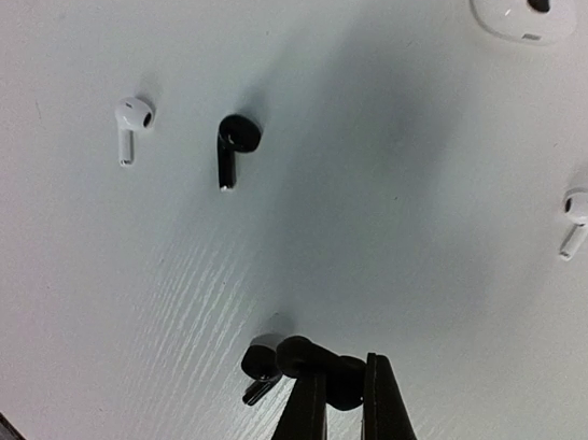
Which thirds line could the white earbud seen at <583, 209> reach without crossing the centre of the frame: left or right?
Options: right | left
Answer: right
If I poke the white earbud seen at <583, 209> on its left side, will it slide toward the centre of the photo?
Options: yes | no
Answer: no
